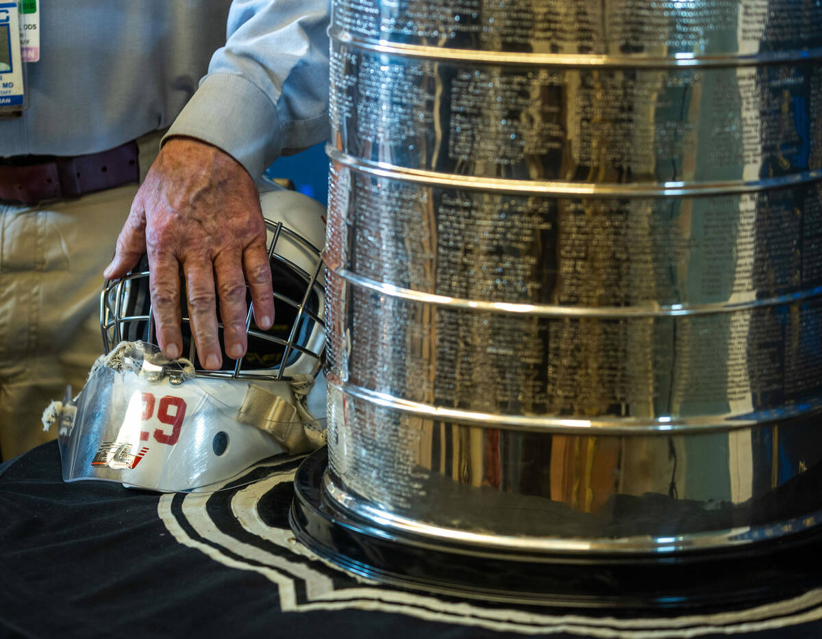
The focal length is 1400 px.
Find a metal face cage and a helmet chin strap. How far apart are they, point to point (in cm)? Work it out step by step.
Metal face cage: pixel (263, 346), depth ≈ 114.9 cm
Helmet chin strap: pixel (281, 420), depth ≈ 106.6 cm
Gap across the image ≈ 5.9 cm
Depth gap = 114.9 − 106.6 = 8.3 cm
Straight-line distance = √(gap across the image² + depth gap²) = √(5.9² + 8.3²) = 10.2 cm
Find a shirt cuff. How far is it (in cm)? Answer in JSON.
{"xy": [233, 121], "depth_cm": 108.7}
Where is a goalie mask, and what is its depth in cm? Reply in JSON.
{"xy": [192, 398], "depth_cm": 102.9}
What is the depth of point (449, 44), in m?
0.832
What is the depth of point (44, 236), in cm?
139.1
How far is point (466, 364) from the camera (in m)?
0.862
